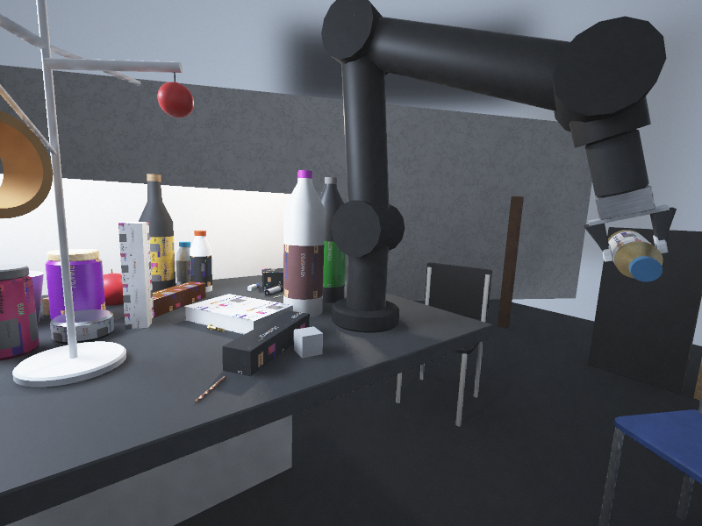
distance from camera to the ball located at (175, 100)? Approximately 42.3 cm.
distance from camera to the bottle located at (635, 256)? Approximately 43.4 cm.
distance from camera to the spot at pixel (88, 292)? Approximately 61.9 cm.
